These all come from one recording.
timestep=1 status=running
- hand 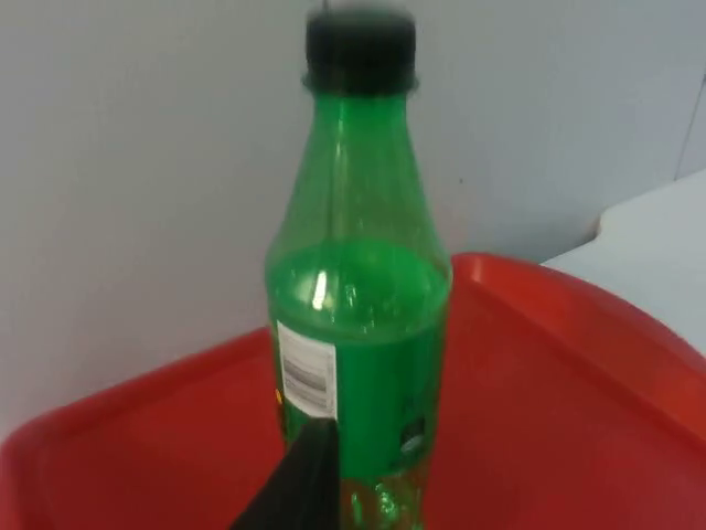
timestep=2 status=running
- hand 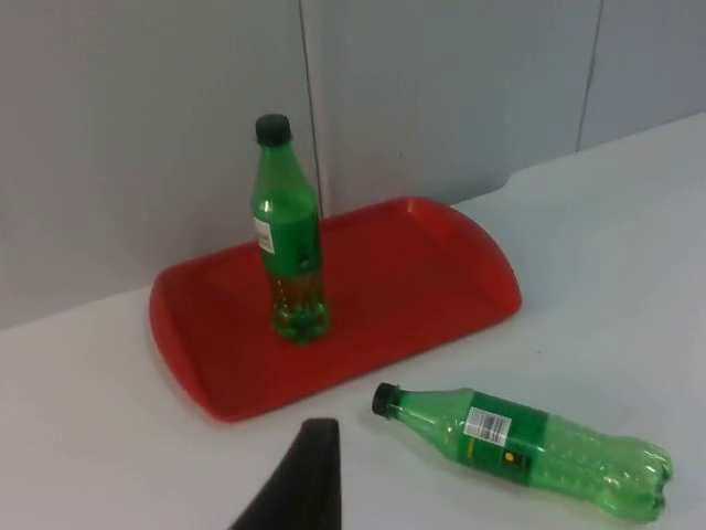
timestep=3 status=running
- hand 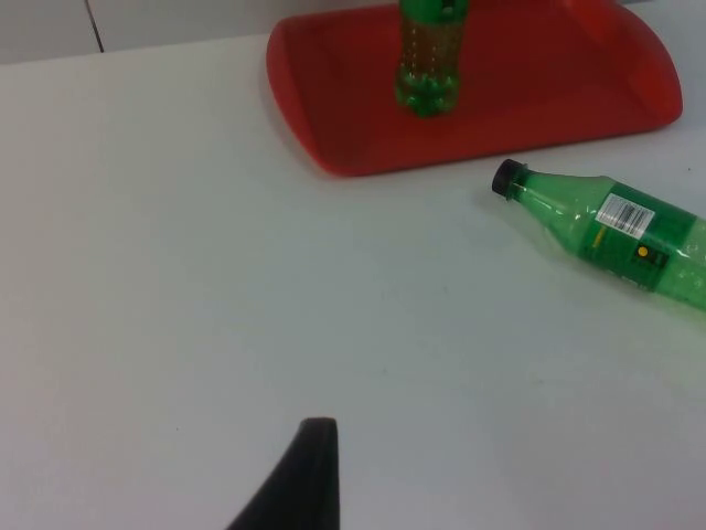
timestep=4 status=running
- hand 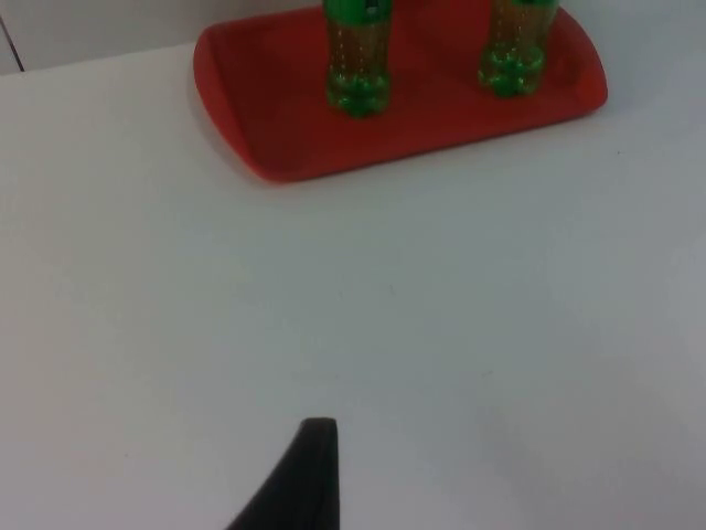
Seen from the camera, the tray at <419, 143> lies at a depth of 0.607 metres.
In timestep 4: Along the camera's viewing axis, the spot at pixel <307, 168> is 0.585 metres out.
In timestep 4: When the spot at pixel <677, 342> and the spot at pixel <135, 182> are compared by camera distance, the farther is the spot at pixel <135, 182>.
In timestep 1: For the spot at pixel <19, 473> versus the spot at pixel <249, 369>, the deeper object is the spot at pixel <249, 369>.
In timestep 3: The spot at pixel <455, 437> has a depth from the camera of 0.432 metres.
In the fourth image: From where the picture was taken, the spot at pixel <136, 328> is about 0.484 metres away.
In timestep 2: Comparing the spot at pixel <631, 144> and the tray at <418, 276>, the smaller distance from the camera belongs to the tray at <418, 276>.
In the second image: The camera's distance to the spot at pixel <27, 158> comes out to 0.644 metres.
